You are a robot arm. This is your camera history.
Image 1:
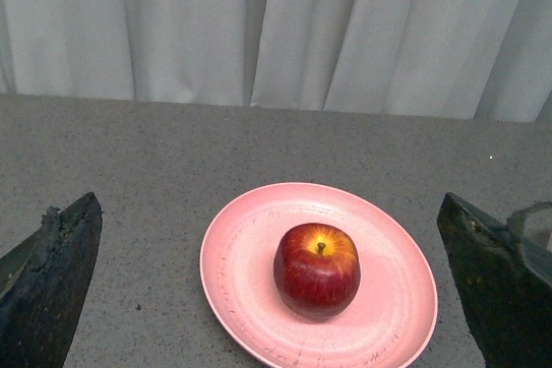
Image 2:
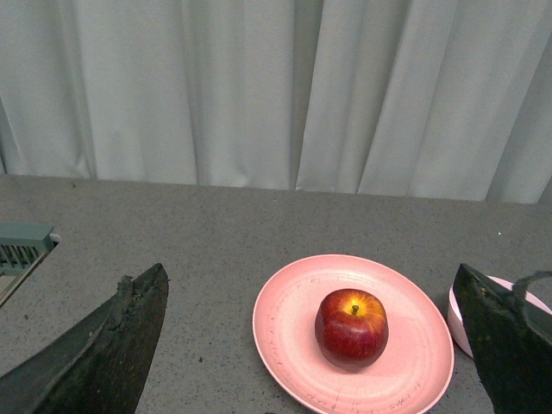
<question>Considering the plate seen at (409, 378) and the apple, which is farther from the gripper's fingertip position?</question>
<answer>The plate.</answer>
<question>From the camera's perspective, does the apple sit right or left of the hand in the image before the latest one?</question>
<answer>Right.</answer>
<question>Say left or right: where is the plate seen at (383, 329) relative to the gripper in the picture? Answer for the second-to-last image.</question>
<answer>Right.</answer>
